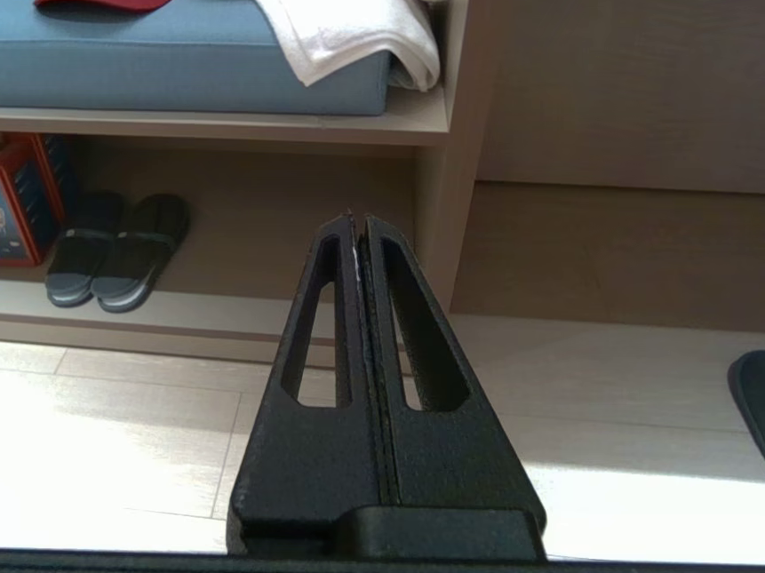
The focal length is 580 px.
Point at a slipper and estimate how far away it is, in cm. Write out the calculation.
Pixel: (145, 247)
Edge pixels: (117, 240), (165, 266)
Size in the image = √((165 - 117)² + (266 - 240)²) = 55 px
Physical size ≈ 9.7 cm
Distance from the camera = focal length × physical size / size in the image = 580 × 9.7 / 55 = 102.3 cm
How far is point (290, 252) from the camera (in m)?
1.00
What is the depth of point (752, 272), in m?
1.02
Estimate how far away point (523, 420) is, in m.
0.84
